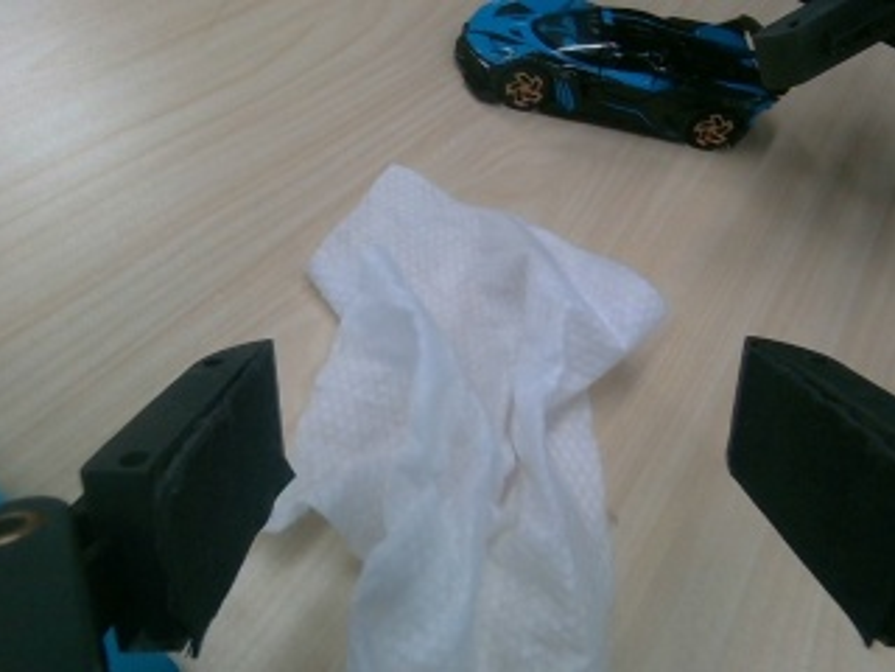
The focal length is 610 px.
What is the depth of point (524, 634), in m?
0.157
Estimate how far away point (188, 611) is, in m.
0.068
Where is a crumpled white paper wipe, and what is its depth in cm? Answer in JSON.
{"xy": [485, 407], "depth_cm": 18.9}
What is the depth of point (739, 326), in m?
0.230
